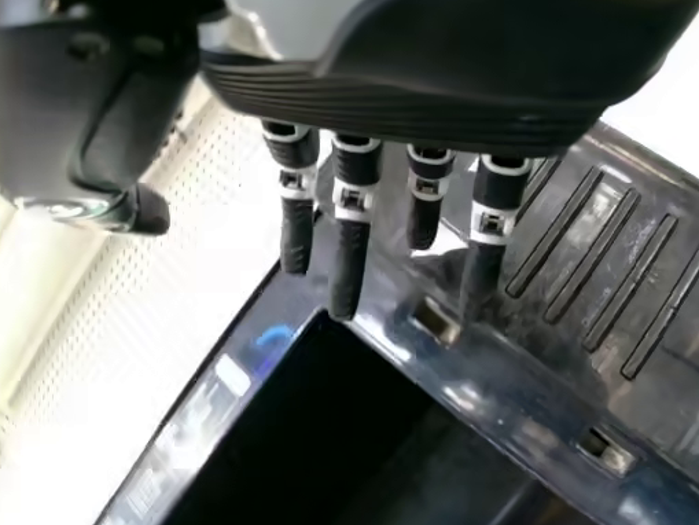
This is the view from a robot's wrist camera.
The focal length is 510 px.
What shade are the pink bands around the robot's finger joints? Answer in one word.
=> White
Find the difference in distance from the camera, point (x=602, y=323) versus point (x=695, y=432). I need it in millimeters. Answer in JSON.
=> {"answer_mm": 36}
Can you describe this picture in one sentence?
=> A robotic hand with dark fingers and white joints hangs over a shiny dark plastic object with a rectangular opening and raised ridges.
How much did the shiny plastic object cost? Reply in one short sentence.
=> The photo doesn't show what it cost.
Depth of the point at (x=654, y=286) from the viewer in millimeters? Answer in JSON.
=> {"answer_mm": 226}
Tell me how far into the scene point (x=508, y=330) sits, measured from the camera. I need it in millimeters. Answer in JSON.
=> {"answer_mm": 254}
